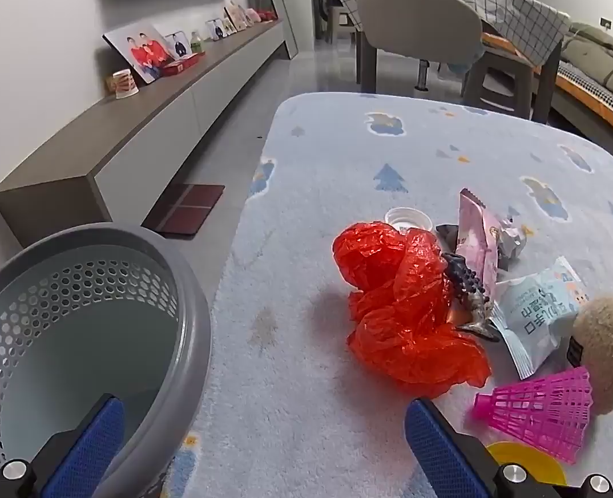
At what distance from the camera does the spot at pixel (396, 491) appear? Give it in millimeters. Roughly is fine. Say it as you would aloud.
one hundred forty-four millimetres
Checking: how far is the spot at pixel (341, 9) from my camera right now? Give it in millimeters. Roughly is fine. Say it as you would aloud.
three thousand two hundred sixty-two millimetres
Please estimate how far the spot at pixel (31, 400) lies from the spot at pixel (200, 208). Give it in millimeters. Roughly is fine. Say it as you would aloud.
eight hundred forty-seven millimetres
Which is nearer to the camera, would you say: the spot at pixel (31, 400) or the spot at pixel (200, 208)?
the spot at pixel (31, 400)
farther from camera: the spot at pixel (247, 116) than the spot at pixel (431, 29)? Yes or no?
yes
